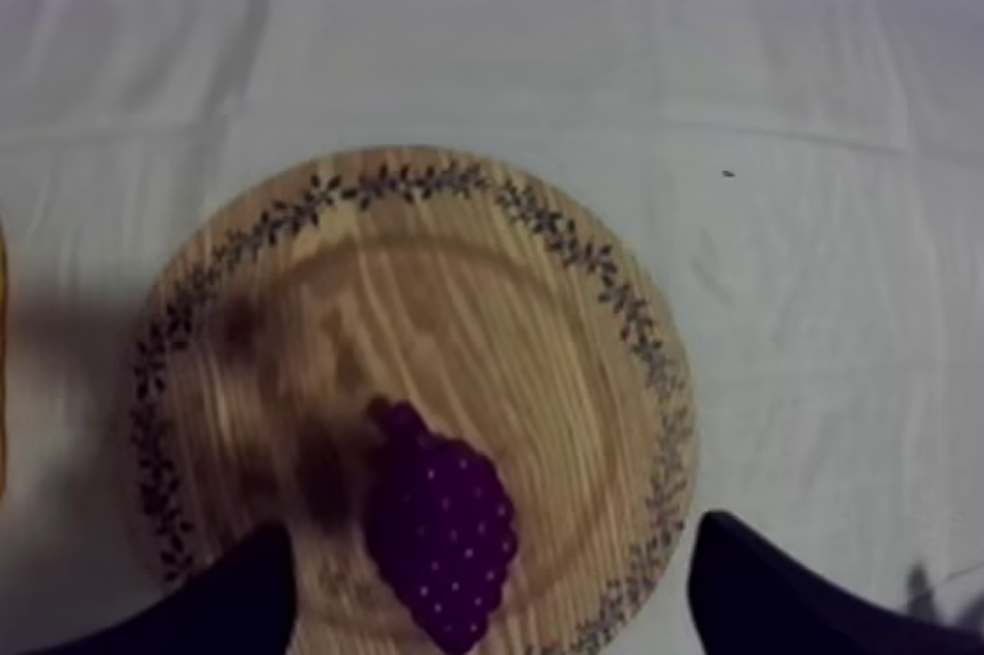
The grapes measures 9.0 centimetres across.
